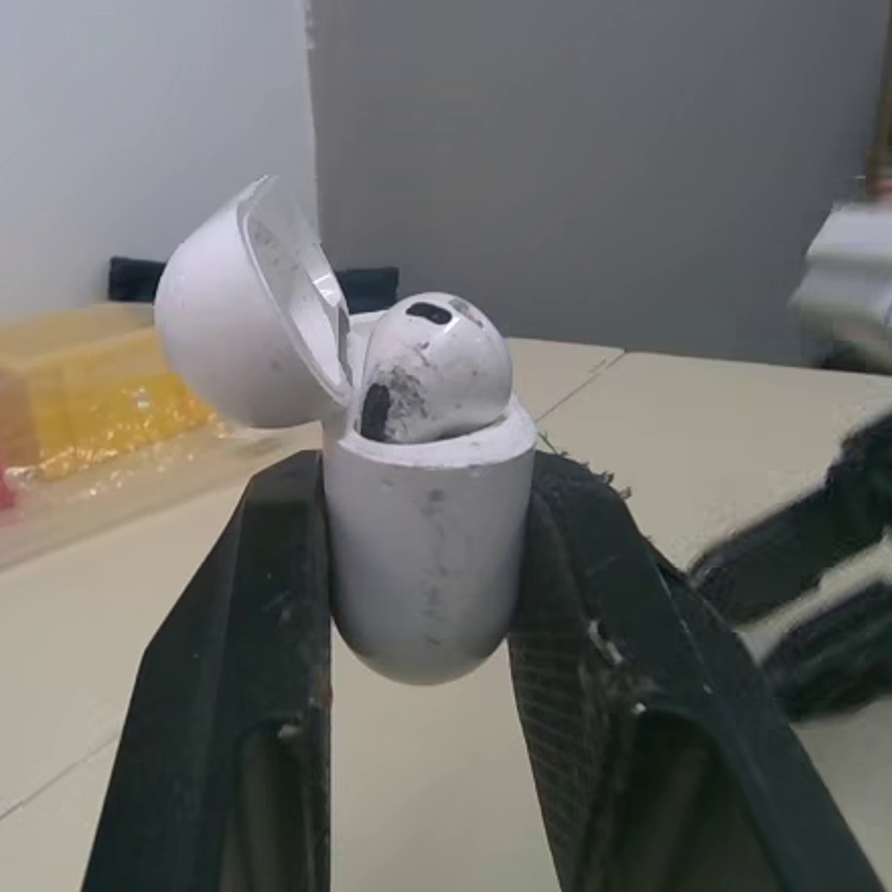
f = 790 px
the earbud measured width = 0.014 m
